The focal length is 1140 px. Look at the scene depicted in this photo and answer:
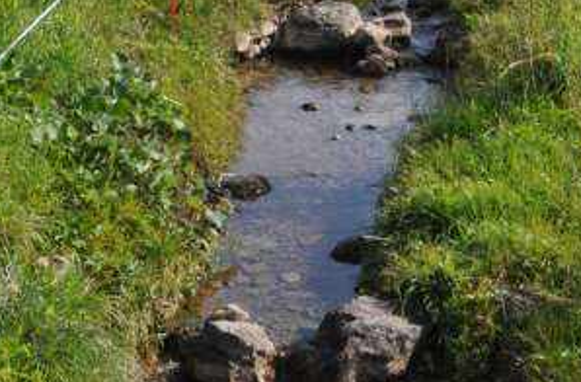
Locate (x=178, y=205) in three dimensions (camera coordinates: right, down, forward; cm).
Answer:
(-114, 14, 1178)

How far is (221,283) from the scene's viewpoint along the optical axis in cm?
1104

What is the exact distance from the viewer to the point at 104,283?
33.6ft

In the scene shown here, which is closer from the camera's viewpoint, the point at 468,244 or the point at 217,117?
the point at 468,244

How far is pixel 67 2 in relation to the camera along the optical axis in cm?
1399

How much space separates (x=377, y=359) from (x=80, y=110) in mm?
4477

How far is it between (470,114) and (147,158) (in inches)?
139

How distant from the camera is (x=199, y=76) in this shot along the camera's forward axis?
46.2 feet

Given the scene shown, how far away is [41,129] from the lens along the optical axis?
1119 cm

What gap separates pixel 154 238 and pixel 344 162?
310 centimetres

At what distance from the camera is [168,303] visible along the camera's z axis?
414 inches

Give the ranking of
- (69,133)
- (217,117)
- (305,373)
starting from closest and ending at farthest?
(305,373), (69,133), (217,117)

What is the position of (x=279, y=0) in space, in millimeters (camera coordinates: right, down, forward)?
(-166, -2890, 17241)

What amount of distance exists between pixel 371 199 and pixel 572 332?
4.03 metres

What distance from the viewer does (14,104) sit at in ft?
38.8

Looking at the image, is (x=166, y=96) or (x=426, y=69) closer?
(x=166, y=96)

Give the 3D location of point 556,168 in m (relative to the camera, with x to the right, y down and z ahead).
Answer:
(2.60, -0.22, 11.05)

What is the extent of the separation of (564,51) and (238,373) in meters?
5.72

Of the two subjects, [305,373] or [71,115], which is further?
[71,115]

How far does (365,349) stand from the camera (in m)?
9.33

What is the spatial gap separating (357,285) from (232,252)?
1.39 meters

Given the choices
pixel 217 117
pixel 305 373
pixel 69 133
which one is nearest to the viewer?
pixel 305 373

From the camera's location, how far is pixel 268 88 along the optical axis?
593 inches
